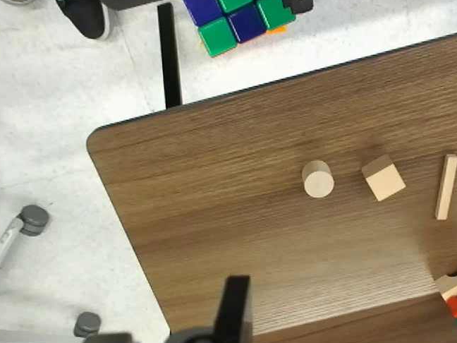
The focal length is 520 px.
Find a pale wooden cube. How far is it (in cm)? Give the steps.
Position in the image: (381, 176)
Edges: (373, 161), (392, 194)
Apparent span = sqrt((392 - 373)^2 + (194 - 161)^2) = 38 px
Physical span ≈ 3.8 cm
Depth = focal length * physical span / apparent span = 520 * 3.8 / 38 = 52.0 cm
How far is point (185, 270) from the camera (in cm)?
58.0
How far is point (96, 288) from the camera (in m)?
1.45
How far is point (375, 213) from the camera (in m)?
0.56
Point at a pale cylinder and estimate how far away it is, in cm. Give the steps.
Position in the image: (316, 171)
Edges: (311, 162), (323, 196)
Apparent span = sqrt((323 - 311)^2 + (196 - 162)^2) = 36 px
Physical span ≈ 3.7 cm
Depth = focal length * physical span / apparent span = 520 * 3.7 / 36 = 53.4 cm
